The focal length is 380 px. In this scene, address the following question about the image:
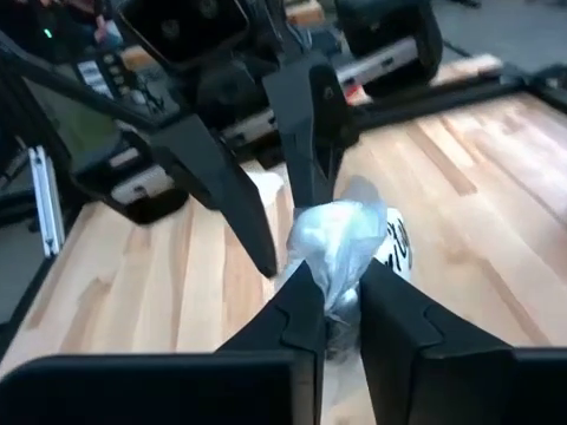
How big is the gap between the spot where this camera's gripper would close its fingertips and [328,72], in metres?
0.092

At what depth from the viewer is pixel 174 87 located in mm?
181

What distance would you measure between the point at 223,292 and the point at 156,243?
0.143 meters

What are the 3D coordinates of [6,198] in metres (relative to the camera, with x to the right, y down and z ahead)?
(-0.451, -0.022, 0.654)

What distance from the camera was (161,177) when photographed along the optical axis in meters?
0.203

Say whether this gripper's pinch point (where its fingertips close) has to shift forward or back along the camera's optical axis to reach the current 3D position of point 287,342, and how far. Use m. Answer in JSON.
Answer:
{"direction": "back", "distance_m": 0.048}

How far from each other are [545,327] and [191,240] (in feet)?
1.257

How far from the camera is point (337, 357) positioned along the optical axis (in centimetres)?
9.9

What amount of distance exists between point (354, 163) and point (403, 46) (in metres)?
0.371

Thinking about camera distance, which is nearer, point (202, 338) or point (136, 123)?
point (202, 338)

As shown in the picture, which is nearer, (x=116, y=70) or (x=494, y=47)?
(x=116, y=70)

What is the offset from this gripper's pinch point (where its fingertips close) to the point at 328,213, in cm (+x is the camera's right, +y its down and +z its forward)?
(-0.5, -1.8, 0.3)

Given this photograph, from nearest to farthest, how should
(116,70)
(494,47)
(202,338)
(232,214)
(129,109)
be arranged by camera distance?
(232,214) → (202,338) → (129,109) → (116,70) → (494,47)

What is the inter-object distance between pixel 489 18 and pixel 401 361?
4.400 metres

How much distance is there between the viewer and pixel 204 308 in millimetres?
394

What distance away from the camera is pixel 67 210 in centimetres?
59.1

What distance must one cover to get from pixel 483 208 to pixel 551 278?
108 millimetres

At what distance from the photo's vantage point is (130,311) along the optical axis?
1.368 ft

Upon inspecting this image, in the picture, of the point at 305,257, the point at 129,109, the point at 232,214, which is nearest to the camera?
the point at 305,257

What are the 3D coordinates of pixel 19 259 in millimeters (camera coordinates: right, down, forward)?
(-1376, 244, 2093)

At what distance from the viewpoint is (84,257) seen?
51.3 cm

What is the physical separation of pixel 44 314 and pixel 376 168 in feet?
1.428

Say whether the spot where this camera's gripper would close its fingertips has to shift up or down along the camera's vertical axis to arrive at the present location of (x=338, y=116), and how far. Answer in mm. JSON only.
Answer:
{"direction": "up", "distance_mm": 62}

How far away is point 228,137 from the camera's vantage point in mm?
190

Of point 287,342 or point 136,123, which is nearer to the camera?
point 287,342

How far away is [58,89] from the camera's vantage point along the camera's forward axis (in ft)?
1.723

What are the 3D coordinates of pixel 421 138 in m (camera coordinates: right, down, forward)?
(0.202, -0.108, 0.549)
